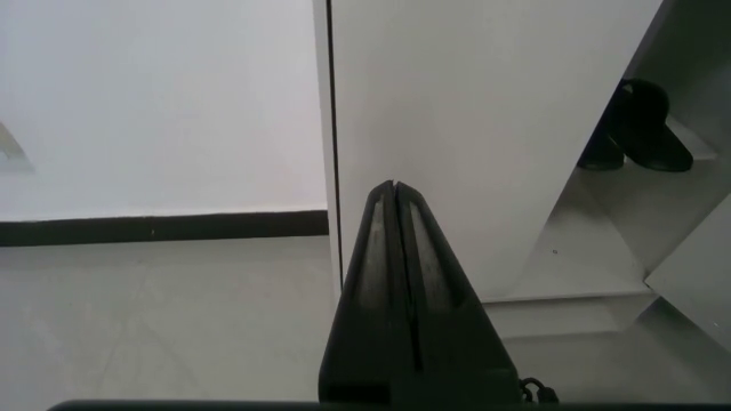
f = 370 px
Depth check: which is nearer the camera, the surface at (594,341) or the surface at (401,35)? Tell me briefly.
the surface at (401,35)
how far the surface at (131,56) from the surface at (145,188)
[centimeters] Tell me briefly.
~28.8 cm
Say the depth of the surface at (701,193). [centimeters] Tell me briefly.
About 55.7 cm.
What's the spatial distance between the surface at (398,57) and the surface at (632,80) (centimeters)? Tell me briefly.
approx 47.8 cm
